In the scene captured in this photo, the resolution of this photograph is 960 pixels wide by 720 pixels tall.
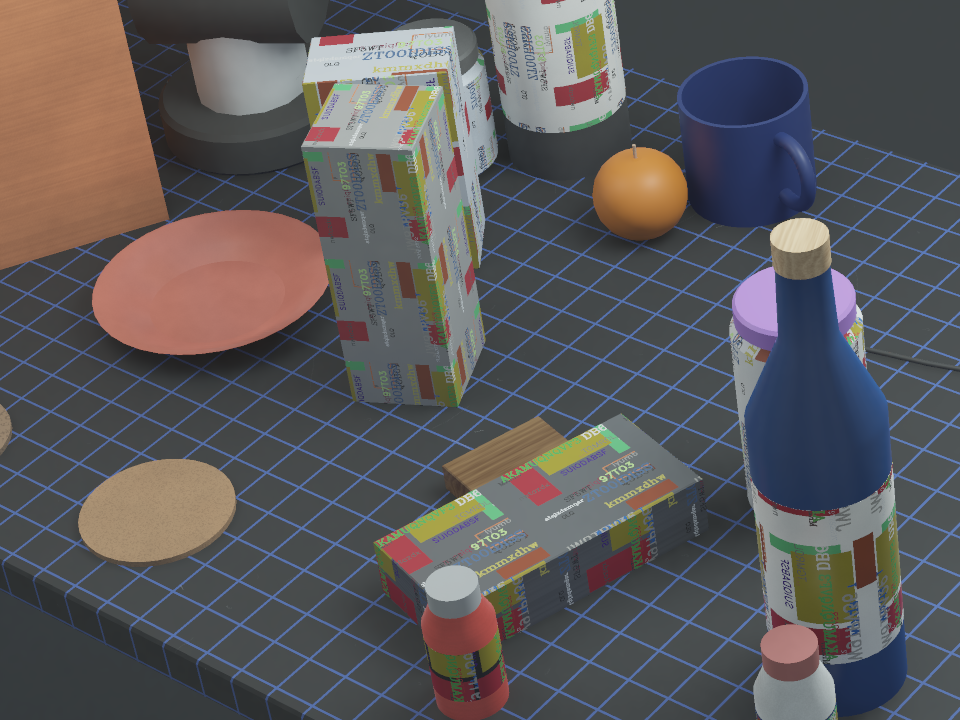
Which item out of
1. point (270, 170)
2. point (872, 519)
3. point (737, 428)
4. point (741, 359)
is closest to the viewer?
point (872, 519)

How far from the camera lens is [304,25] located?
2.213 meters

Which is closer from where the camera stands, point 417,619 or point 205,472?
point 417,619

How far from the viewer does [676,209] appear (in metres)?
2.101

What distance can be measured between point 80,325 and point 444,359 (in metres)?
0.295

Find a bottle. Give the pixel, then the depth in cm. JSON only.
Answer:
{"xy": [793, 678], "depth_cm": 163.3}

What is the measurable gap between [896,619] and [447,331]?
393mm

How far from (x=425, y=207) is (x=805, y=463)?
0.384 m

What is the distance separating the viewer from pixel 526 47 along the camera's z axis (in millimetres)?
2137

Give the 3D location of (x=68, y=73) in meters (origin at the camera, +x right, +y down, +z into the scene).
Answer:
(-0.281, -0.196, 2.139)

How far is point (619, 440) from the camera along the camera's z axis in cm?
189.2

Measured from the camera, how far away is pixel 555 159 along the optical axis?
2189 mm

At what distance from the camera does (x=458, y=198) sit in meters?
1.985

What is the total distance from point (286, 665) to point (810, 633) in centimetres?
34.6

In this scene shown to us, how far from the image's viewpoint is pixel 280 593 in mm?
1886

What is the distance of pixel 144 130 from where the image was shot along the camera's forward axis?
218.2 cm

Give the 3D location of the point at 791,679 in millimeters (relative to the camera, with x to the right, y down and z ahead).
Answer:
(162, 167, 1633)

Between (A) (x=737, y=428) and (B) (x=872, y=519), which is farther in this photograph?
(A) (x=737, y=428)
